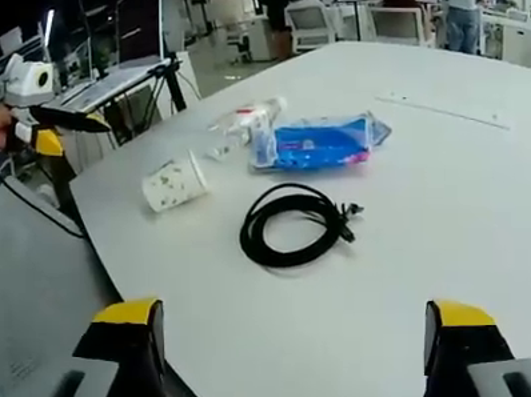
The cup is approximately six centimetres in width.
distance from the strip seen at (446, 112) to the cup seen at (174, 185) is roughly forty-nine centimetres
